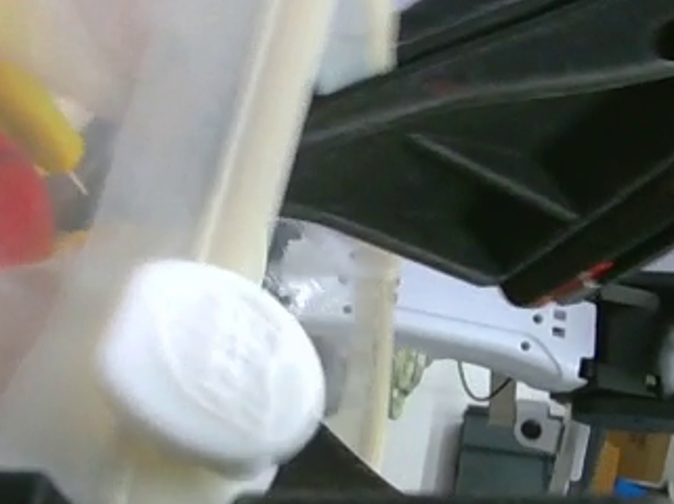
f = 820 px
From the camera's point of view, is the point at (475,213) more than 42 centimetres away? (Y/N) N
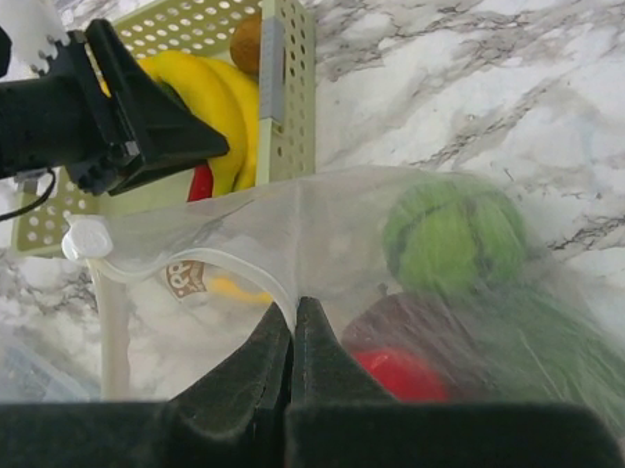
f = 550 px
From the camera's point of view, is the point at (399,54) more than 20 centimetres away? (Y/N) Y
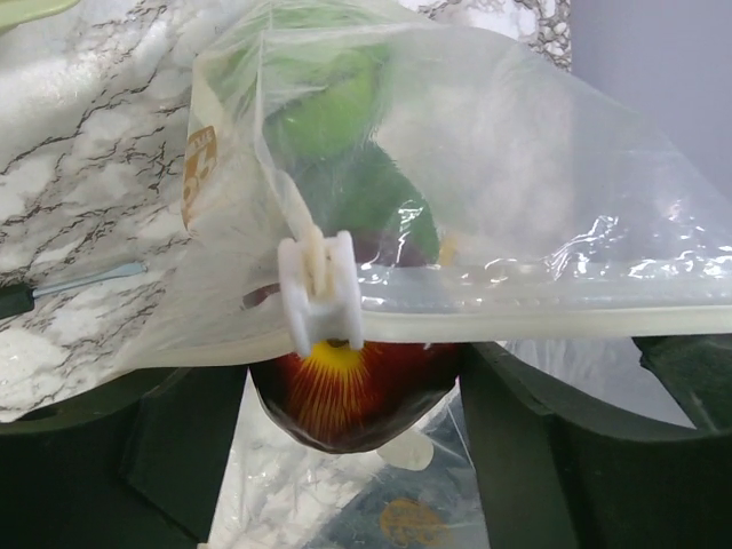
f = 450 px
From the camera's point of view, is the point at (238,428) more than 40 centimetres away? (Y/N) N
